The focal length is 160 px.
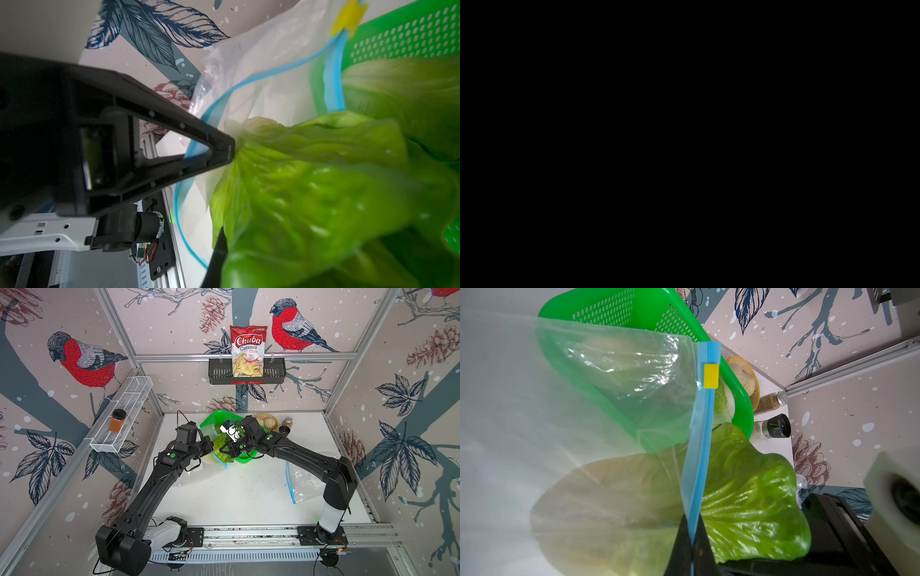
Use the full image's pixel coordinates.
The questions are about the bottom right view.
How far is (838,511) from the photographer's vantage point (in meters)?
0.13

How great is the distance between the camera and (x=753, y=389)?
0.50 meters

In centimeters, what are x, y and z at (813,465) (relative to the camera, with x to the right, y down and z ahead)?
(54.7, 14.9, 70.5)

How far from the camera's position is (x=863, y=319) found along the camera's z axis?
50.7cm

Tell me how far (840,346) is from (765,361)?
261 mm

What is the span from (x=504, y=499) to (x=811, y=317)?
2.670 feet

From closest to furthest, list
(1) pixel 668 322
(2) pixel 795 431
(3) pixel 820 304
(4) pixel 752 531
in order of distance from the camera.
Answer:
(4) pixel 752 531 → (1) pixel 668 322 → (3) pixel 820 304 → (2) pixel 795 431

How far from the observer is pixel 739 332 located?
559 millimetres

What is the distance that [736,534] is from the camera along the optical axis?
103mm

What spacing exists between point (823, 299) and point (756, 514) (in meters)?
0.64

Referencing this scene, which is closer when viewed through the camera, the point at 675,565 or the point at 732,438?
the point at 675,565

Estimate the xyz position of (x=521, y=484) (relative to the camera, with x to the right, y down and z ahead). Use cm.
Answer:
(-22.9, 7.1, 21.9)

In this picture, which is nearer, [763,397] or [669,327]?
[669,327]

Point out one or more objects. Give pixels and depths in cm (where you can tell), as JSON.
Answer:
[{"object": "crinkly light-green chinese cabbage", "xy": [746, 500], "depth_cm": 10.5}, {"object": "green slotted basket", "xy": [614, 310], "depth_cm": 28.0}, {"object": "clear plastic zipper bag", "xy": [609, 392]}]

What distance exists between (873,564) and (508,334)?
1.508ft

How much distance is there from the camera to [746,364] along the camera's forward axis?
0.50m

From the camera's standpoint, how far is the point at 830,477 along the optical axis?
651mm

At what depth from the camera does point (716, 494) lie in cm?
10.4
